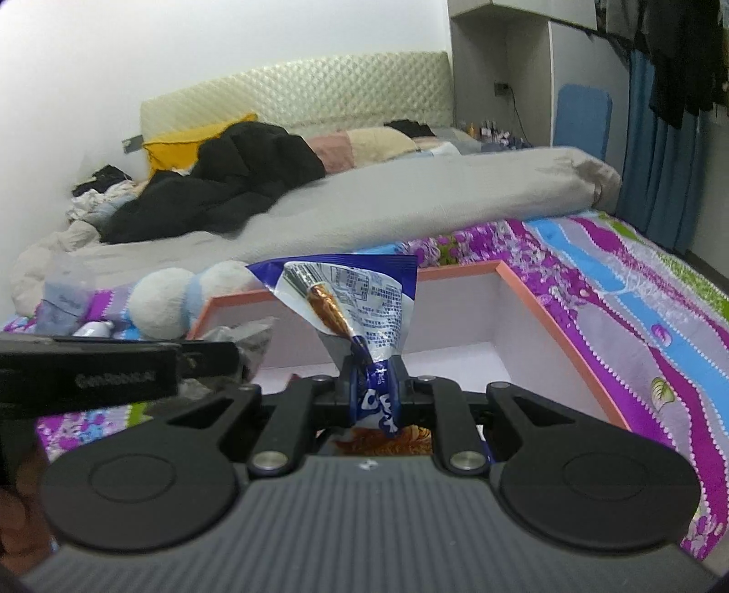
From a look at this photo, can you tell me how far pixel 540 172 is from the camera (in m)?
0.746

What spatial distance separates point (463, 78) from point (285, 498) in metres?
2.152

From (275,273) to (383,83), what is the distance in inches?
72.66

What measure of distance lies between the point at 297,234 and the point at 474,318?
363 millimetres

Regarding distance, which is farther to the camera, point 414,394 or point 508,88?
point 508,88

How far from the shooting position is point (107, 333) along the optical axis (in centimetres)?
46.5

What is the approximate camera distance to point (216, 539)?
3.4cm

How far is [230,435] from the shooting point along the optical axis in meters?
0.065

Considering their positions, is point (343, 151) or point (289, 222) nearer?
point (289, 222)

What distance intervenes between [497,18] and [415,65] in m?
0.574

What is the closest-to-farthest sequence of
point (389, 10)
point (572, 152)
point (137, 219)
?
1. point (137, 219)
2. point (572, 152)
3. point (389, 10)

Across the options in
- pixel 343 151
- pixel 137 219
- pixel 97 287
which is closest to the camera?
pixel 97 287

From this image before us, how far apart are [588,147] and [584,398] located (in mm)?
1579

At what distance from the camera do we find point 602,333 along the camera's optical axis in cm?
36.6

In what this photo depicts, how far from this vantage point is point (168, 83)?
57.20 inches

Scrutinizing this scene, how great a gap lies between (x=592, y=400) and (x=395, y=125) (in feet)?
4.884

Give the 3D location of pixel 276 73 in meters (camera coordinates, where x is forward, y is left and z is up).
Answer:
(1.529, 0.505, 1.121)

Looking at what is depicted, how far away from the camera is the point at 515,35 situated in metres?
1.468

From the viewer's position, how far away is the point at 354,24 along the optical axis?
1502 millimetres

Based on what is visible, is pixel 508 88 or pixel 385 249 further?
pixel 508 88

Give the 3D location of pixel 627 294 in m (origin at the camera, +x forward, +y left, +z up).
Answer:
(0.451, -0.435, -0.022)

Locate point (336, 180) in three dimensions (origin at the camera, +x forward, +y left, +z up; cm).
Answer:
(87.8, 9.0, 27.0)

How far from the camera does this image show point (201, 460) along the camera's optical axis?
51 millimetres
